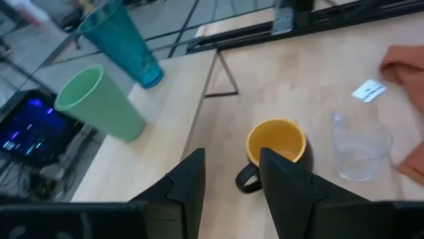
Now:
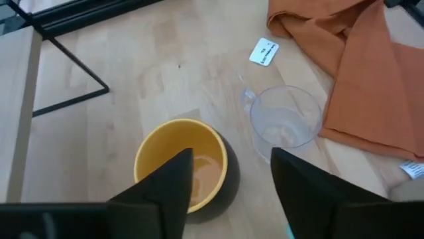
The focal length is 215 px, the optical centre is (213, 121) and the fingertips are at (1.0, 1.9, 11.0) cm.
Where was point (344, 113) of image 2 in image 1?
out of view
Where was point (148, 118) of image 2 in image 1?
[258, 118]
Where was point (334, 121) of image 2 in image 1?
[417, 162]
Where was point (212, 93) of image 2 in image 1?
[311, 113]
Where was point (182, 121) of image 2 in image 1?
[282, 120]
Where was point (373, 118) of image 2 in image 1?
out of view
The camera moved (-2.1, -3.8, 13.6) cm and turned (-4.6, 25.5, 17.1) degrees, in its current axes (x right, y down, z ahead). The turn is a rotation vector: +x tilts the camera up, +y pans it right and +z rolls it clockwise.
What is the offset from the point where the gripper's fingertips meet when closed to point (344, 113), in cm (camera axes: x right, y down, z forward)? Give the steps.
Same point in image 1: out of view, so can't triangulate
Depth ≈ 29.2 cm
Right of the camera ≈ 18.0 cm
Down from the camera ≈ -1.2 cm
From the fingertips = (right, down, depth) - fingertips = (18.0, -1.2, 29.2) - (1.0, 1.9, 11.0) = (17.0, -3.1, 18.2) cm
Would closing now pinch that exact spot? no
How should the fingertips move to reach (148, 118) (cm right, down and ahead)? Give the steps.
Same point in image 1: (258, 118)
Lens distortion: small
Corrected for the turn = (258, 118) rotated by (4.6, -25.5, -17.1) degrees = (156, 102)
Parallax in y = 102 - 118 = -16 px
Pixels from centre = 102 - 121 = -19 px
Depth = (focal length · move down - pixels from centre · move ahead) / parallax = (215 · (-3.8) - (-19) · 13.6) / (-16) = (-817 - (-258.4)) / (-16) = -558.6 / (-16) = 34.9 cm
Right of the camera = (x - centre x) · depth / focal length = (148 - 213) · 34.9 / 215 = -10.6 cm
Down from the camera = (y - centre y) · depth / focal length = (118 - 121) · 34.9 / 215 = -0.5 cm
From the fingertips = (right, down, depth) - fingertips = (-10.6, -0.5, 34.9) - (1.0, 1.9, 11.0) = (-11.6, -2.4, 23.9) cm
Would closing now pinch that exact spot? no
